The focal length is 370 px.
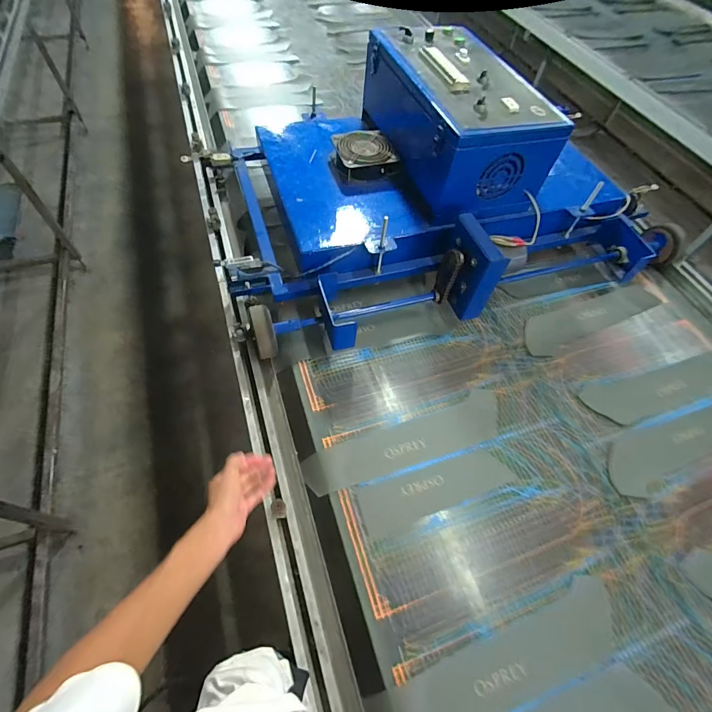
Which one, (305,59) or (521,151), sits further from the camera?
(305,59)

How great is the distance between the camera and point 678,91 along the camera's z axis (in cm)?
176.8

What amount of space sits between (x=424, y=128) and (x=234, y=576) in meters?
1.473

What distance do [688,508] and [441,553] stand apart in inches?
21.04

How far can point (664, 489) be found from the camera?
76.4cm

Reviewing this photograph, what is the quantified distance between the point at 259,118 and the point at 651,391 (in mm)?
1670

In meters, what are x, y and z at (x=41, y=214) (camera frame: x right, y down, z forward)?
(-1.560, -0.699, 1.821)

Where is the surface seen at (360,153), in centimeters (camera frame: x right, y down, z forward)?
(1.3, -52.7, 95.6)

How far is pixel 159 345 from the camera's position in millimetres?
1782

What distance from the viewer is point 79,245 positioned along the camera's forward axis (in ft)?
6.630

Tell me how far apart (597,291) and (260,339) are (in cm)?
96.1

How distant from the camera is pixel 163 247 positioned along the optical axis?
2.068 metres

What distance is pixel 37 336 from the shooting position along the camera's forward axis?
5.587 feet

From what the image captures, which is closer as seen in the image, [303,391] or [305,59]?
[303,391]

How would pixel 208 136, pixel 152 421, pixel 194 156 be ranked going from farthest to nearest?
1. pixel 152 421
2. pixel 208 136
3. pixel 194 156

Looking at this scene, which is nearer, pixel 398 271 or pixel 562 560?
pixel 562 560

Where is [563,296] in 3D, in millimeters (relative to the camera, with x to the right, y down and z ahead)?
(595, -171, 1053)

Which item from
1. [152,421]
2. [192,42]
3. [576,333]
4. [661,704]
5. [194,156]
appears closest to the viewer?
[661,704]

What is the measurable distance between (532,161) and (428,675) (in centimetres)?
101.5

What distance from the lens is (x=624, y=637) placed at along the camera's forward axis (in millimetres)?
640

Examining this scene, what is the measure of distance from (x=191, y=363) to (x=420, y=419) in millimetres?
1373

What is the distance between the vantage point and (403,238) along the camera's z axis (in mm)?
864

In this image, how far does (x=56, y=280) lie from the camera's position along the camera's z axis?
1.807 m
